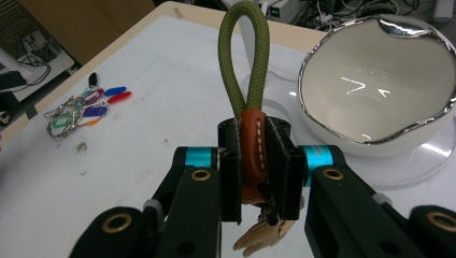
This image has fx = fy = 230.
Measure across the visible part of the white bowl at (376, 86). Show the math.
Physical size ≈ 12.7 cm
Edge pixels: (376, 15), (376, 155)
Size in the image = 155 − 15 = 140 px
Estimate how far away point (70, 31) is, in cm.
148.0
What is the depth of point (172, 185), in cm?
7.5
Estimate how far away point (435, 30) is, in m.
0.184
